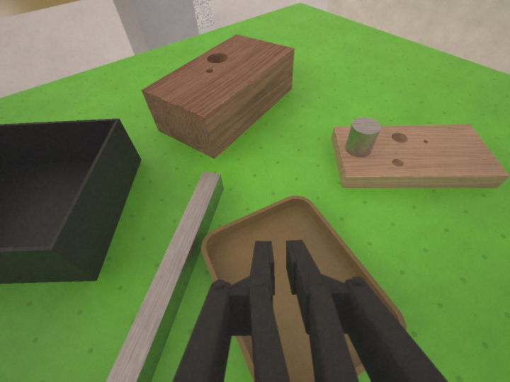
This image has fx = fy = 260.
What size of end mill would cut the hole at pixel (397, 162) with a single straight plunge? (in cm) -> 1
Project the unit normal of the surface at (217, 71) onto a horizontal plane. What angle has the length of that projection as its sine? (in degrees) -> 0
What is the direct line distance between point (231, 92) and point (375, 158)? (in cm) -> 18
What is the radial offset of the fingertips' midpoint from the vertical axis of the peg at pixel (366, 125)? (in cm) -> 19
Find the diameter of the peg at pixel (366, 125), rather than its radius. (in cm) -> 3
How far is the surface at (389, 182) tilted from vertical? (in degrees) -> 0
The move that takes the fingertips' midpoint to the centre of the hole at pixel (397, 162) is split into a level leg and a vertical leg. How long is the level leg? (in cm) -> 19
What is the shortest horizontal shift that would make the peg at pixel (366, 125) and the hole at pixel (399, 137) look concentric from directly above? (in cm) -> 5
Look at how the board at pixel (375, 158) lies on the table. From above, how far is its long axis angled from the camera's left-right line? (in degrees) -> 2
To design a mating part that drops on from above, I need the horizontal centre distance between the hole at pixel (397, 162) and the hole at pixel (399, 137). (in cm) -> 4
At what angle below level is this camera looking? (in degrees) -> 51
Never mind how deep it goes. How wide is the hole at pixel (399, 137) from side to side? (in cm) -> 2
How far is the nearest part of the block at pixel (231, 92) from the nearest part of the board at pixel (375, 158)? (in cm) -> 10
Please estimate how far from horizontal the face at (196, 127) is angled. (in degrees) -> 90
